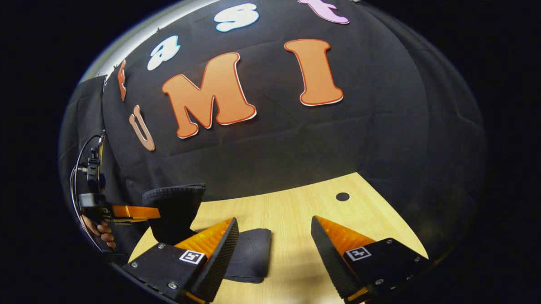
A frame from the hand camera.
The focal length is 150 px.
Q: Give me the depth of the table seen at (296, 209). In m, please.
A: 0.489 metres
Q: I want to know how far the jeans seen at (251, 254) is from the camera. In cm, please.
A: 30.6 centimetres
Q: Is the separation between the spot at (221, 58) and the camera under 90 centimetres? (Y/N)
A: Y
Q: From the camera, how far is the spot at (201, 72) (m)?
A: 0.422 metres
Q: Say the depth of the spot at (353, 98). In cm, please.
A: 46.4 centimetres
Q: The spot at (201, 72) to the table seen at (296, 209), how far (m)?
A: 0.688 metres
